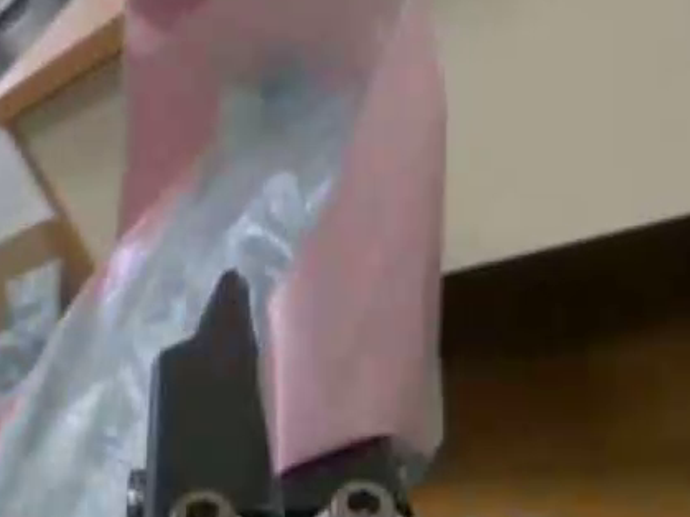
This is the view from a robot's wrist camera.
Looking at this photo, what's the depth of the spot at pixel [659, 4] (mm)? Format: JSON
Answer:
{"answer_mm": 342}
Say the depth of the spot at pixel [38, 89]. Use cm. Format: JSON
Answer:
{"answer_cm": 44.0}
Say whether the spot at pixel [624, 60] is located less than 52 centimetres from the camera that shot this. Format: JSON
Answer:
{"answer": true}
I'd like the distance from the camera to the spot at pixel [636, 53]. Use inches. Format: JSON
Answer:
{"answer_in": 14.0}
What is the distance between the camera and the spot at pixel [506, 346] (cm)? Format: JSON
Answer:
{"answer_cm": 71.7}
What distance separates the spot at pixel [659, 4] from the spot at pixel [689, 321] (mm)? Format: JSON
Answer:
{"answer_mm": 346}
